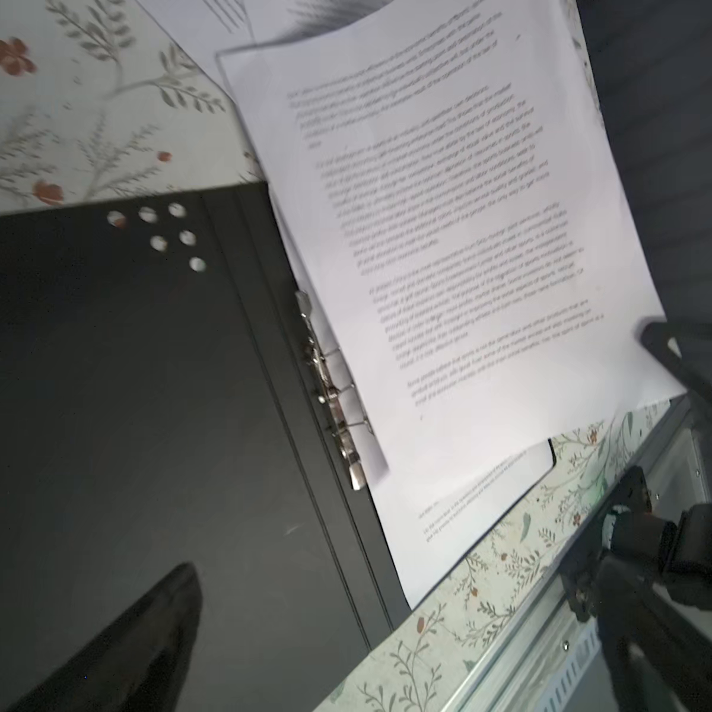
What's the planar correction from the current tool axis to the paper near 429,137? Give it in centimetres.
Move the gripper 2.7 centimetres right and 9.1 centimetres up.
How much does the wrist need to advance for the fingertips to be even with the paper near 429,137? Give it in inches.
10.0 inches more.
